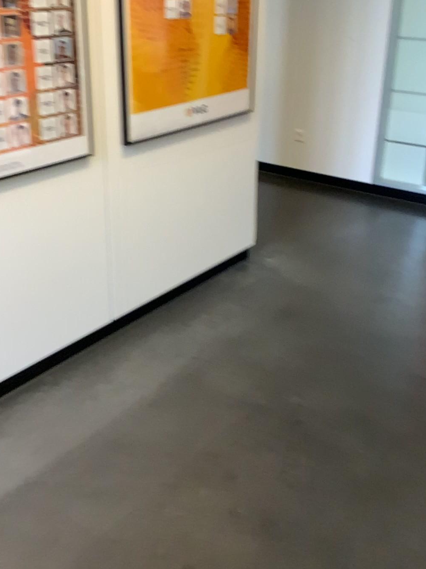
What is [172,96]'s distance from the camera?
9.27ft

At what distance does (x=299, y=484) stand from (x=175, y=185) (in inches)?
56.6

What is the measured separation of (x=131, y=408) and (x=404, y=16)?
3290 mm

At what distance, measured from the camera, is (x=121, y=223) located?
2833 millimetres

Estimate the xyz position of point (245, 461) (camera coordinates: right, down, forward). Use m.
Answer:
(0.11, 0.59, 2.31)

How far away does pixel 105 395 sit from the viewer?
2.63m

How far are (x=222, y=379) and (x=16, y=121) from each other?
1.27 meters

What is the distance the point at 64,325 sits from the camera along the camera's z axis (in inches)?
107

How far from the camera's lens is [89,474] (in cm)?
223

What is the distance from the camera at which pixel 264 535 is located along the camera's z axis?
6.63 feet

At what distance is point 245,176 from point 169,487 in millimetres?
1823

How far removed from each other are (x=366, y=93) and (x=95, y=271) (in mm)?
2736

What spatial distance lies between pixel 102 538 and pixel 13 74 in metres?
1.46

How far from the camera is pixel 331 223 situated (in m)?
4.37

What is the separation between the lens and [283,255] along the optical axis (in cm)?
389

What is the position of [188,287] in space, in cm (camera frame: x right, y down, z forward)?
(-13, 1, 344)

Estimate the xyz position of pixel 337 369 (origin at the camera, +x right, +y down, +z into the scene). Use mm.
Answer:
(512, 348, 2837)

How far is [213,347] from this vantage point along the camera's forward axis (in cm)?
298
